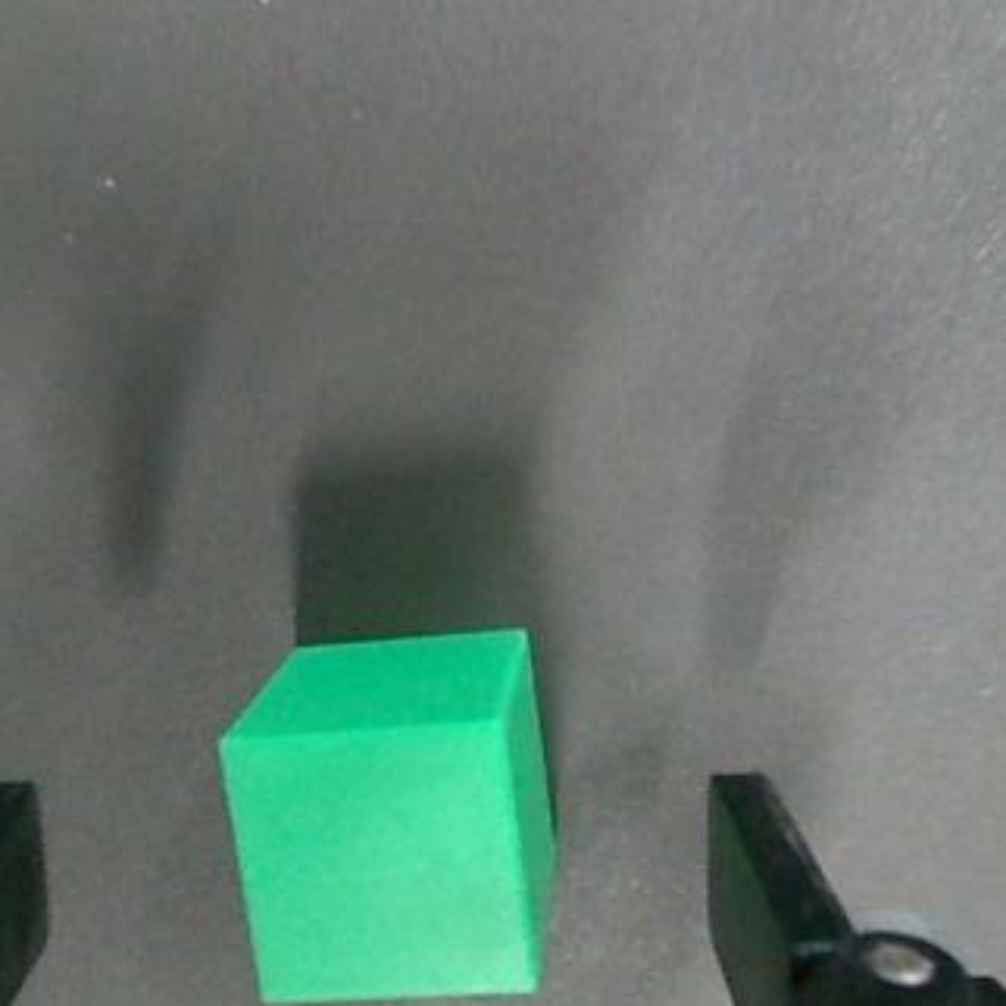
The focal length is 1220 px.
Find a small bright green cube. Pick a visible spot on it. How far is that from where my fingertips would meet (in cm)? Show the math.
Where the fingertips would meet: at (380, 864), depth ≈ 16.4 cm
Small bright green cube: at (388, 791), depth ≈ 14.6 cm
Ahead = object depth − fingertip depth = 14.6 − 16.4 = -1.8 cm
Right of the fingertips ≈ 0.2 cm
Down from the fingertips ≈ -1.6 cm
Straight-line distance = √(ahead² + right² + down²) = √((-1.8)² + 0.2² + (-1.6)²) = 2.4 cm
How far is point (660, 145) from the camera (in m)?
0.16
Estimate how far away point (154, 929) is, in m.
0.19
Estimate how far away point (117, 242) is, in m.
0.17
